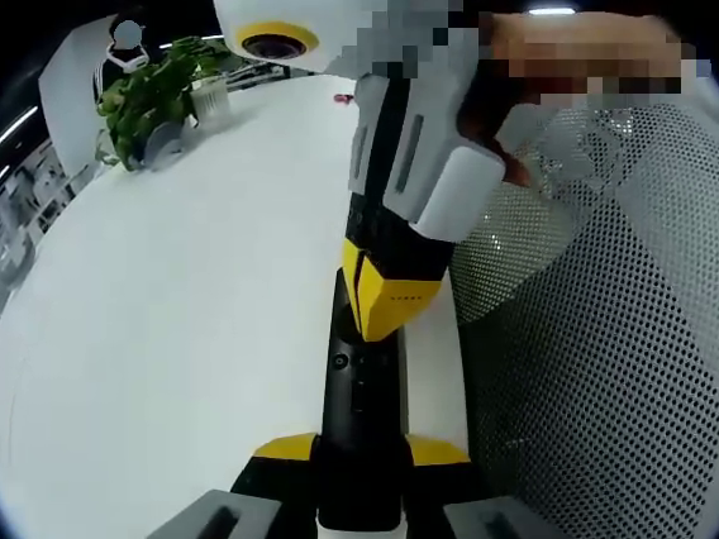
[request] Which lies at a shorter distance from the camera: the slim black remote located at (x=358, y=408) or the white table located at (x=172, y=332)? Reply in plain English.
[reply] The slim black remote is the nearer one.
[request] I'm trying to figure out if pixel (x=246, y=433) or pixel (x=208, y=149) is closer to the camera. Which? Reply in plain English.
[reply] Pixel (x=246, y=433) is closest.
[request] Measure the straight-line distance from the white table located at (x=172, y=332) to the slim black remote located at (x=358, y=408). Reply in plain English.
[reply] Roughly 152 mm in a straight line.
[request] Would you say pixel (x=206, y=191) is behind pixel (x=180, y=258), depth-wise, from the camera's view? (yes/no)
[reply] Yes
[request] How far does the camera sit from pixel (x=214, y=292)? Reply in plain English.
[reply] The depth is 185 mm.
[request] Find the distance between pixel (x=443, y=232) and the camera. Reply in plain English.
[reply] That's 79 mm.
